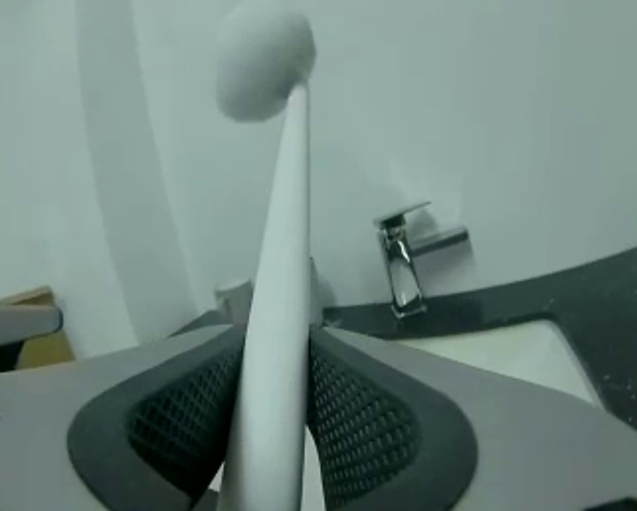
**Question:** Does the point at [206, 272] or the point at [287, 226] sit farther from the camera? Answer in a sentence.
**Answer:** Of the point at [206, 272] and the point at [287, 226], the more remote from the camera is the point at [206, 272].

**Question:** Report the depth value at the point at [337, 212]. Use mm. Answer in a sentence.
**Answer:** The distance between the lens and the point at [337, 212] is 612 mm.

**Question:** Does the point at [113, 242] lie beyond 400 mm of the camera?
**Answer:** yep

